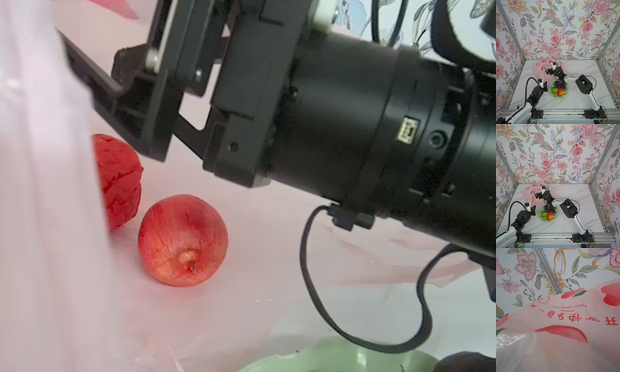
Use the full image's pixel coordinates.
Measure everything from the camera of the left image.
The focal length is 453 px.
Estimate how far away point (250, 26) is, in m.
0.136
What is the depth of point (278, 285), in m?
0.358
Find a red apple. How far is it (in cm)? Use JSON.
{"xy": [181, 240], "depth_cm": 29.9}
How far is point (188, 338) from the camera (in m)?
0.297
